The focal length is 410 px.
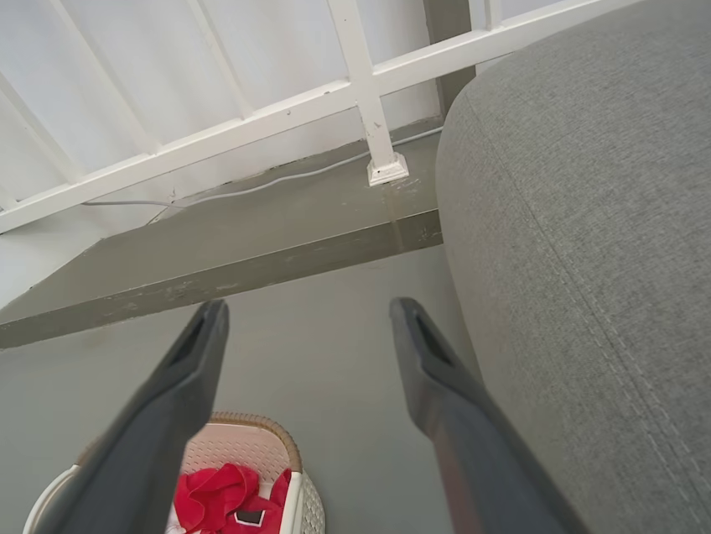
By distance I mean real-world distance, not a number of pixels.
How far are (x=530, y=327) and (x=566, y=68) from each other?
0.660ft

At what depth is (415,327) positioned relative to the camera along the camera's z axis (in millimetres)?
96

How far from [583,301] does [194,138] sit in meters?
0.698

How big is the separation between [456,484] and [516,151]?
262 millimetres

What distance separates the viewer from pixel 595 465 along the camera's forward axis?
172mm

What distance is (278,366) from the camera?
2.038 ft

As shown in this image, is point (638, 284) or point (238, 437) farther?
point (238, 437)

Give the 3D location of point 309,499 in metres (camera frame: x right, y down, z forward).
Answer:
(-0.042, 0.216, 0.371)

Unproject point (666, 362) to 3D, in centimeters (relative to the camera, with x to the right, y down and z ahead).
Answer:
(11.3, 3.5, 16.3)

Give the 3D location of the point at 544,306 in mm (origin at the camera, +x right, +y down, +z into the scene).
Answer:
(94, 20, 221)

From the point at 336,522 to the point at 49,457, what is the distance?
520 mm

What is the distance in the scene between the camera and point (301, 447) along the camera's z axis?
516 mm

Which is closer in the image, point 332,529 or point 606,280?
point 606,280

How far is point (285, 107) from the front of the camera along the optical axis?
0.679m

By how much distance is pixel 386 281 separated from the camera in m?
0.687

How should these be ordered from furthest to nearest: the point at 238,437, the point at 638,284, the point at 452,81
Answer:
the point at 452,81
the point at 238,437
the point at 638,284

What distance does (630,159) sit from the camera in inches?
8.97

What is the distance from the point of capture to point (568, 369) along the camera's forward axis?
19.6 cm

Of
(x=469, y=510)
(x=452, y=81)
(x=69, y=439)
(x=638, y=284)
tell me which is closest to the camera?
(x=469, y=510)

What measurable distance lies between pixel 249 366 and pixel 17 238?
682mm

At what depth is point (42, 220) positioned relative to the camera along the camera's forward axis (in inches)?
33.99

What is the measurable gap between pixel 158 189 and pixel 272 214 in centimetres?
37.6

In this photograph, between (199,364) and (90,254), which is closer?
(199,364)
